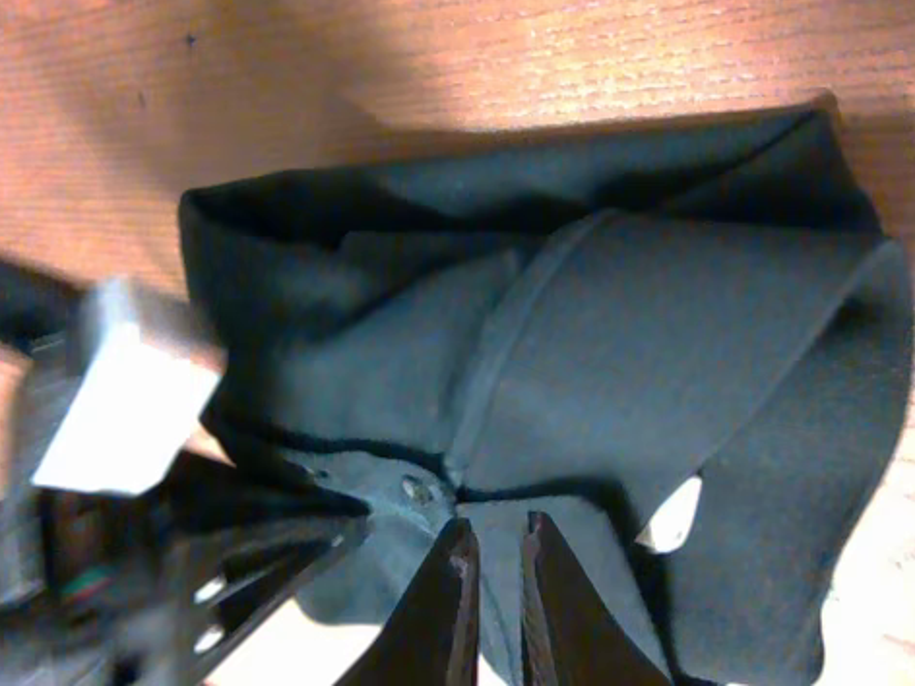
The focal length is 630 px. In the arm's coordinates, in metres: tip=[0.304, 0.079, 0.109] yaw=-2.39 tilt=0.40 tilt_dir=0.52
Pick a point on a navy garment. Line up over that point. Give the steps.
Navy garment: at (553, 326)
Going straight down, the gripper lands at: (600, 395)
Error right in the picture ≈ -0.015 m
Error up in the picture ≈ 0.014 m
Picture right, in the arm's axes = (cos(yaw), sin(yaw)) = (cos(-2.39), sin(-2.39)) = (-0.731, -0.683)
Picture up, in the arm's axes = (-sin(yaw), cos(yaw)) = (0.683, -0.731)
Move = error right * picture right + error up * picture up = -0.015 * (-0.731, -0.683) + 0.014 * (0.683, -0.731) = (0.021, 0.000) m
Target = tip + move = (0.304, 0.079) + (0.021, 0.000) = (0.325, 0.079) m
Distance to move = sqrt(0.021^2 + 0.000^2) = 0.021 m
Lined up before moving (within 0.02 m)? 0.021 >= 0.02, so no
